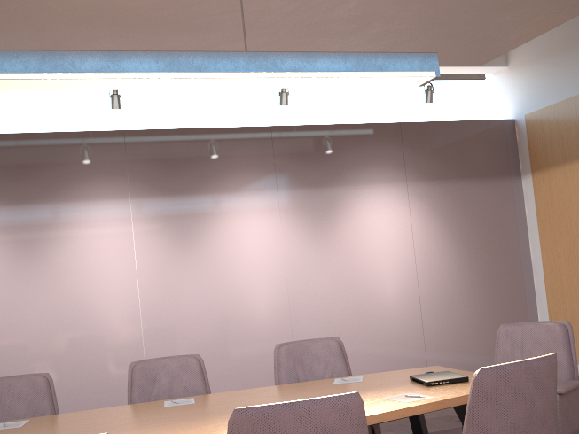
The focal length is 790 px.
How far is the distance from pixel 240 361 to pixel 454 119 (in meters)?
3.99

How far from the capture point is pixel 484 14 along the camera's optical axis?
5.60 metres

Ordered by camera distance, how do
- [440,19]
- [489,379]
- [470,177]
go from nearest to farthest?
1. [489,379]
2. [440,19]
3. [470,177]

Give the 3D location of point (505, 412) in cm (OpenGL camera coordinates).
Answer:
(85, -77, -306)

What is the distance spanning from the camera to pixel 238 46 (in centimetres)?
574

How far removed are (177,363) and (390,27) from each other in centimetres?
278

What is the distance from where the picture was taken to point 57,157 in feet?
25.0

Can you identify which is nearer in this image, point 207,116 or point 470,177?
point 207,116

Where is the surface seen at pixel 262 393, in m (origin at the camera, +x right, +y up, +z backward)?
(-0.15, -0.99, -4.38)

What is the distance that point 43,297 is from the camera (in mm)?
7420

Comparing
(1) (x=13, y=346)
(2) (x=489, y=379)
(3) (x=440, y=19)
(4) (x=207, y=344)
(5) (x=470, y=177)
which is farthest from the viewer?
(5) (x=470, y=177)

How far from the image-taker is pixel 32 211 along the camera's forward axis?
7481mm

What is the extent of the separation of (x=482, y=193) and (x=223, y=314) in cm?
343

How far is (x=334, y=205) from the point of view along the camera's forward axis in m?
8.56

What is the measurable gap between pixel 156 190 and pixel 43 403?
3.45 meters

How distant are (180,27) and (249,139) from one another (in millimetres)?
3164

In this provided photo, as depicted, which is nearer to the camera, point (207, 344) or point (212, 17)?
point (212, 17)

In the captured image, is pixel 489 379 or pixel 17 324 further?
pixel 17 324

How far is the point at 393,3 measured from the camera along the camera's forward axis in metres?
5.18

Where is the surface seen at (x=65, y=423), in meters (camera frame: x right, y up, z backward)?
(-1.15, -1.06, -4.01)

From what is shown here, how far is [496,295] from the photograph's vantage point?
9137 mm

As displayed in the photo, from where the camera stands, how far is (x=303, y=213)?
8.43 meters

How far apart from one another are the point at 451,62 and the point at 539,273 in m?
3.50
